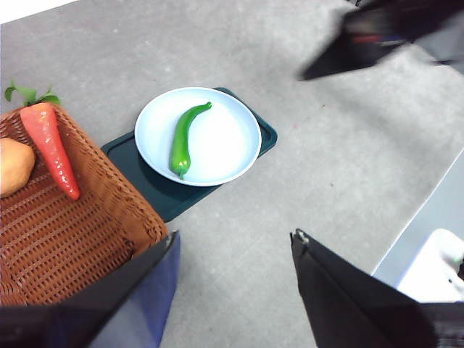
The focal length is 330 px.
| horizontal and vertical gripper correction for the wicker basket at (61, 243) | 223 mm left / 157 mm down |
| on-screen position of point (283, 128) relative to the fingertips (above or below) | above |
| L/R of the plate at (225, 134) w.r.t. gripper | left |
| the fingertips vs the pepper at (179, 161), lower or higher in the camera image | lower |
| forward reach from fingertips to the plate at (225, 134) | 440 mm |
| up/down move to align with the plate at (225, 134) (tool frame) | 62 mm down |
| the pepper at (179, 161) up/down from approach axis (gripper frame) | 82 mm down |
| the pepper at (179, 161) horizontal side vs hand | left |
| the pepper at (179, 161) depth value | 493 mm |
